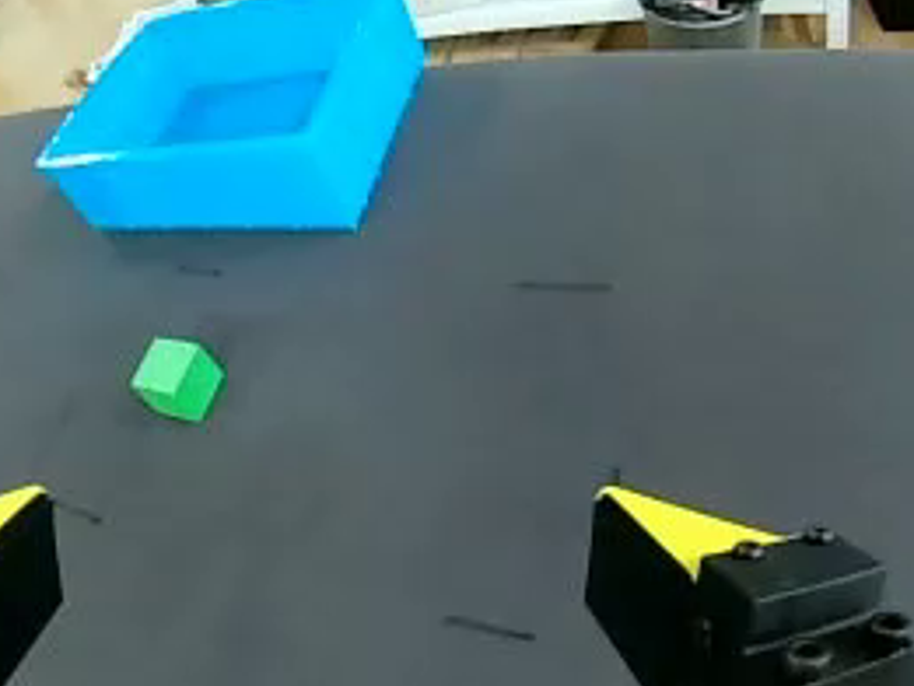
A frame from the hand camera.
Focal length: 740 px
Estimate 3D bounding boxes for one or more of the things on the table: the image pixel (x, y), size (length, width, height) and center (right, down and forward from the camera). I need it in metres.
green cube: [180, 379]; [0.037, 0.032, 0.027]; [-0.138, 0.023, 0.357] m

